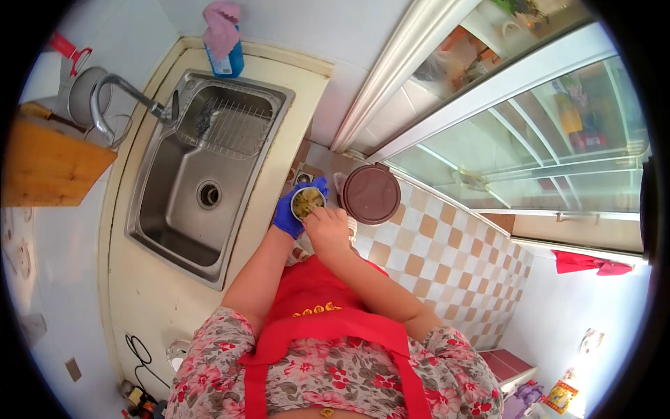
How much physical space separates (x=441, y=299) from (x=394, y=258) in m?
0.574

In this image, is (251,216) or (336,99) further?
(336,99)

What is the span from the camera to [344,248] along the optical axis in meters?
0.384

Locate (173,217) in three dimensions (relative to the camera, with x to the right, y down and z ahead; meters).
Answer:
(-0.613, 0.023, 0.686)

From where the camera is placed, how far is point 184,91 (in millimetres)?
516

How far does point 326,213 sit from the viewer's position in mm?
413

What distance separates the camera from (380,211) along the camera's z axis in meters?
1.053

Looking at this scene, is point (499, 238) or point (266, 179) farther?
point (499, 238)

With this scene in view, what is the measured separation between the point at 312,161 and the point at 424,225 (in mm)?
887

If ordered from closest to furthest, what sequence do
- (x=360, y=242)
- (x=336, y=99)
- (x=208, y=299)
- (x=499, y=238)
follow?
1. (x=208, y=299)
2. (x=336, y=99)
3. (x=360, y=242)
4. (x=499, y=238)

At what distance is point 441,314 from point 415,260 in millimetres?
557

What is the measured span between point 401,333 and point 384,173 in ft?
2.897

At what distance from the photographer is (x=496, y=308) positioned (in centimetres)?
154.7

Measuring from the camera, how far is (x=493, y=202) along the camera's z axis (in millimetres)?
1484

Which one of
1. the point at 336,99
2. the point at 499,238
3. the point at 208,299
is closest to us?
the point at 208,299

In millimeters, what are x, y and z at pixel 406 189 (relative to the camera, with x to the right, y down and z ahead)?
(542, -156, 1439)

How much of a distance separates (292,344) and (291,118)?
53.8 centimetres

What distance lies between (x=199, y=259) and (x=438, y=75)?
0.926m

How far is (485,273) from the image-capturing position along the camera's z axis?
151.1 centimetres

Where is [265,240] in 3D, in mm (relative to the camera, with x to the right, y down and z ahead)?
(-133, 60, 433)

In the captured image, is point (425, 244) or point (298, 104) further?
point (425, 244)

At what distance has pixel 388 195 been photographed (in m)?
1.059

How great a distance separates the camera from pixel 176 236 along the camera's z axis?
632 mm
